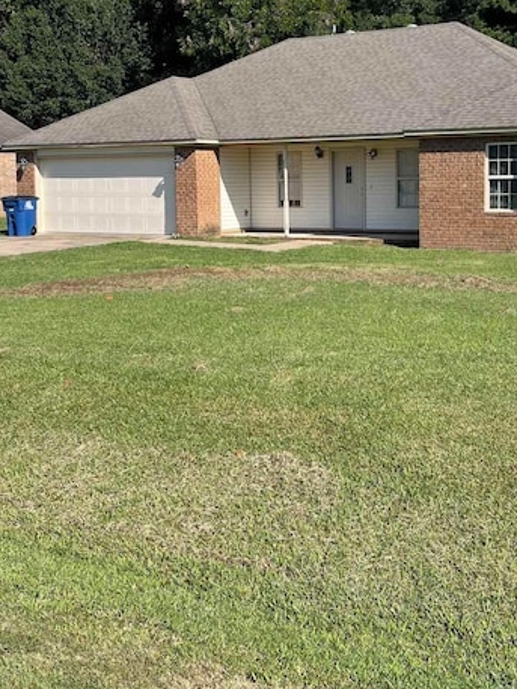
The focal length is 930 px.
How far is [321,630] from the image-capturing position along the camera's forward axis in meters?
4.14

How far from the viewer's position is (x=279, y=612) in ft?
14.1

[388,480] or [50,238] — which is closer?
[388,480]

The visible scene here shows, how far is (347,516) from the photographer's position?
5.28 meters

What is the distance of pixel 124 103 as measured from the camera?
2563 cm

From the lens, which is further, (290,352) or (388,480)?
(290,352)

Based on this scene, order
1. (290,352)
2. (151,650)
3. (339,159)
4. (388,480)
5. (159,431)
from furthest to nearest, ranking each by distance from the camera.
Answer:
(339,159)
(290,352)
(159,431)
(388,480)
(151,650)

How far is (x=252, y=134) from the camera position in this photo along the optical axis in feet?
74.9

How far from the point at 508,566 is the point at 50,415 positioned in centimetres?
387

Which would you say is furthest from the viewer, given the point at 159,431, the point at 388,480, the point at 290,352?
the point at 290,352

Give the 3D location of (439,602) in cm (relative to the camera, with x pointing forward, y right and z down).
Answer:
(433, 83, 117)

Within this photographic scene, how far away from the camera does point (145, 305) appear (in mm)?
11996

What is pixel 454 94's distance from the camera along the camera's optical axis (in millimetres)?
20582

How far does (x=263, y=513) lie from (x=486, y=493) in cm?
131

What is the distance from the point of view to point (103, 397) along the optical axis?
7595mm

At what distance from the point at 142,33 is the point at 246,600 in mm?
44837

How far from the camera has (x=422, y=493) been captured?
217 inches

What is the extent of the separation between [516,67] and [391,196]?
14.2 ft

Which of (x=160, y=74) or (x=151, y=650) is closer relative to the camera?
(x=151, y=650)

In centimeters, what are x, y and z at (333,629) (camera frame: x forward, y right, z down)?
(415, 33, 122)

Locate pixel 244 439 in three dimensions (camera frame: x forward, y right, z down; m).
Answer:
(6.53, -0.09, 0.64)

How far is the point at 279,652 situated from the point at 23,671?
1.02 meters

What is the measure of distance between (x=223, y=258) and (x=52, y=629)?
13721 millimetres
